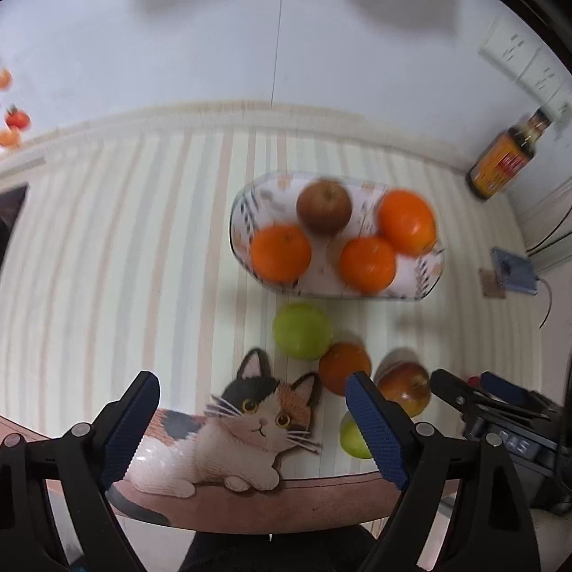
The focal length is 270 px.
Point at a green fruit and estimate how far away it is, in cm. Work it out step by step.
Pixel: (301, 328)
Edges: (273, 331), (332, 331)
Span in pixels = 332 - 273 = 59 px
Real span ≈ 5.6 cm
Depth = focal length · real span / span in pixels = 270 · 5.6 / 59 = 25.6 cm
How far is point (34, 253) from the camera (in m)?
0.310
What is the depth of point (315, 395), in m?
0.276
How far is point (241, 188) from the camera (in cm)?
33.7
